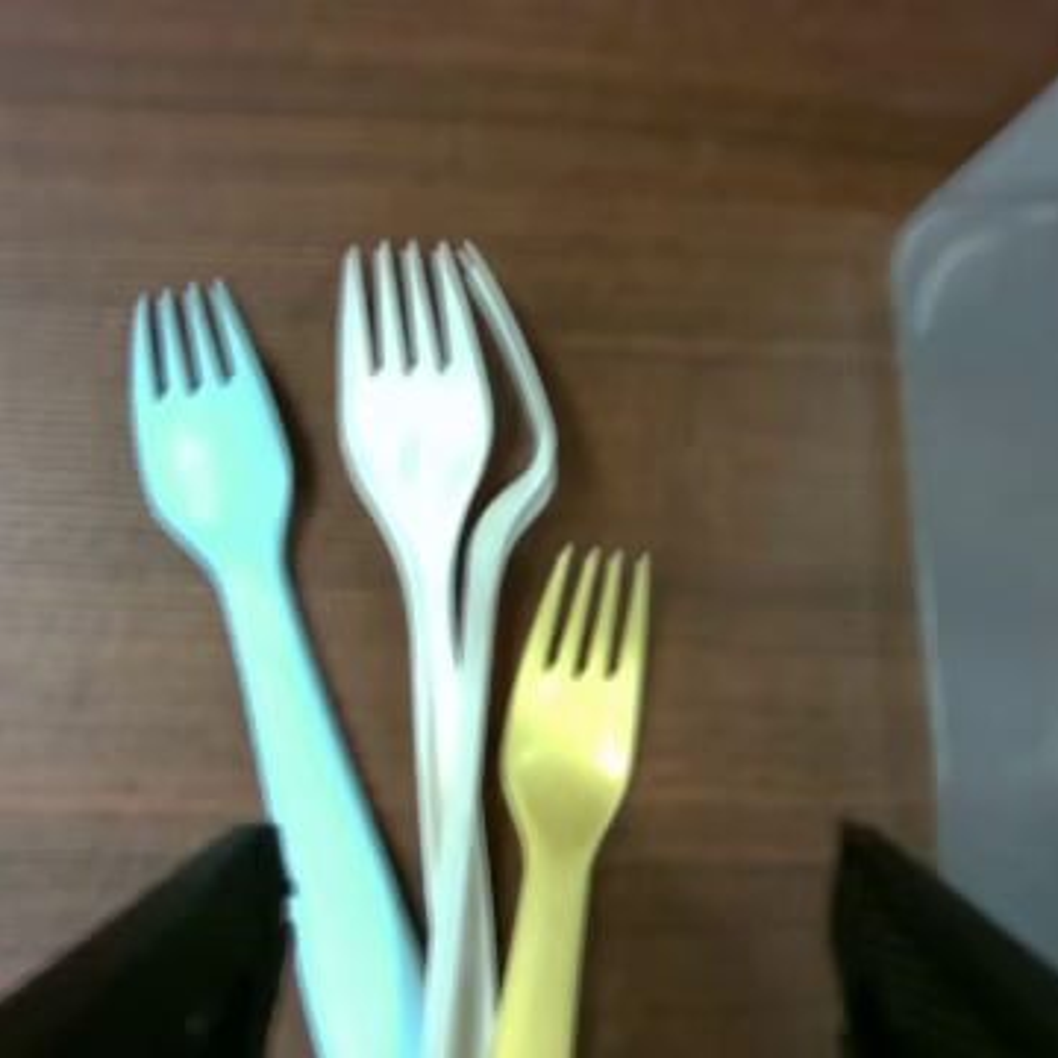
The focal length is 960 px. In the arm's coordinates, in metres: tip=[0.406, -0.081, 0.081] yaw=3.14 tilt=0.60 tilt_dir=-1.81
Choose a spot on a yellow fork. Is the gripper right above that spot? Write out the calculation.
Yellow fork: pixel (571, 733)
Where the gripper would land: (484, 766)
Error right in the image ≈ 0.017 m
Error up in the image ≈ 0.006 m
Image right, in the arm's axes = (cos(yaw), sin(yaw)) = (cos(3.14), sin(3.14)) = (-1.000, 0.002)
Image up, in the arm's axes = (-sin(yaw), cos(yaw)) = (-0.002, -1.000)
Move = error right × image right + error up × image up = 0.017 × (-1.000, 0.002) + 0.006 × (-0.002, -1.000) = (-0.017, -0.006) m
Goal = tip + move = (0.406, -0.081) + (-0.017, -0.006) = (0.389, -0.087) m
Distance to move = √((-0.017)² + (-0.006)²) = 0.018 m
Lined up (within 0.02 m)? 0.018 < 0.02, so yes
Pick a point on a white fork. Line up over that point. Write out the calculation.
White fork: pixel (415, 395)
Where the gripper would land: (484, 766)
Error right in the image ≈ -0.014 m
Error up in the image ≈ 0.068 m
Image right, in the arm's axes = (cos(yaw), sin(yaw)) = (cos(3.14), sin(3.14)) = (-1.000, 0.002)
Image up, in the arm's axes = (-sin(yaw), cos(yaw)) = (-0.002, -1.000)
Move = error right × image right + error up × image up = -0.014 × (-1.000, 0.002) + 0.068 × (-0.002, -1.000) = (0.014, -0.068) m
Goal = tip + move = (0.406, -0.081) + (0.014, -0.068) = (0.420, -0.149) m
Distance to move = √(0.014² + (-0.068)²) = 0.069 m
Lined up before moving (within 0.02 m)? 0.069 ≥ 0.02, so no
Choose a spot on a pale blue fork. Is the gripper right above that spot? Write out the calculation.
Pale blue fork: pixel (204, 415)
Where the gripper would land: (484, 766)
Error right in the image ≈ -0.053 m
Error up in the image ≈ 0.064 m
Image right, in the arm's axes = (cos(yaw), sin(yaw)) = (cos(3.14), sin(3.14)) = (-1.000, 0.002)
Image up, in the arm's axes = (-sin(yaw), cos(yaw)) = (-0.002, -1.000)
Move = error right × image right + error up × image up = -0.053 × (-1.000, 0.002) + 0.064 × (-0.002, -1.000) = (0.053, -0.064) m
Goal = tip + move = (0.406, -0.081) + (0.053, -0.064) = (0.459, -0.145) m
Distance to move = √(0.053² + (-0.064)²) = 0.083 m
Lined up (within 0.02 m)? 0.083 ≥ 0.02, so no
